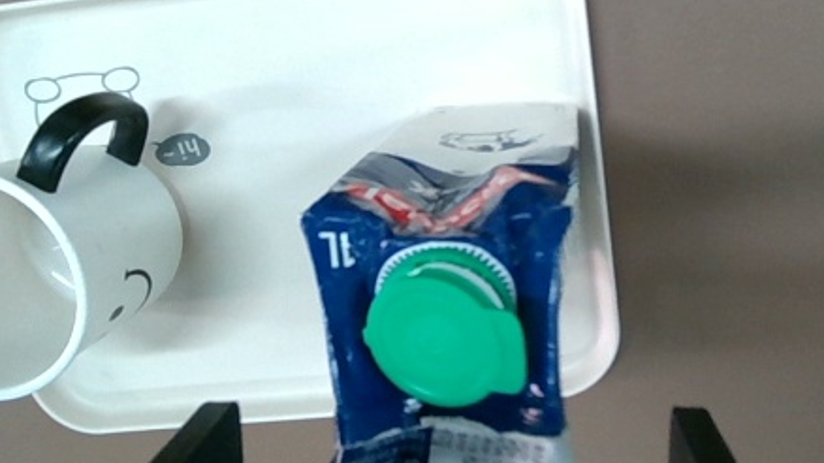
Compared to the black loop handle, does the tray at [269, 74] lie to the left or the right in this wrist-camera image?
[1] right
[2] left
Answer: [1]
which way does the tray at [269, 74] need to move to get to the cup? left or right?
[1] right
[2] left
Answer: [2]
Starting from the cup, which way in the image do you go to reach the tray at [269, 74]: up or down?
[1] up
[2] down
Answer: [1]
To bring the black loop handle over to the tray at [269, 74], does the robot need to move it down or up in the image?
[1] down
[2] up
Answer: [2]
